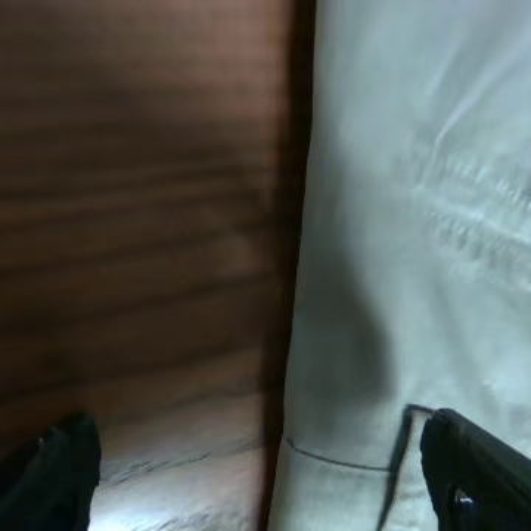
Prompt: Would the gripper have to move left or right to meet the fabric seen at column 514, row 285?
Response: Right, I think.

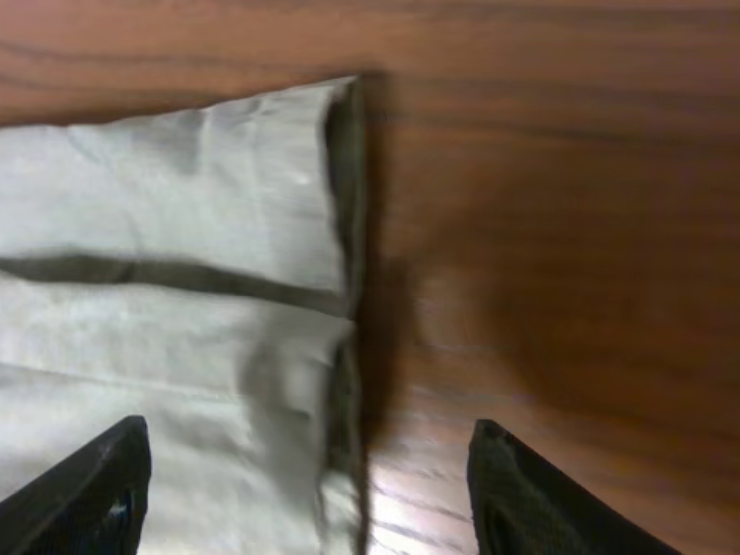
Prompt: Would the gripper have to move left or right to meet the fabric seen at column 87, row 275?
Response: Left, I think.

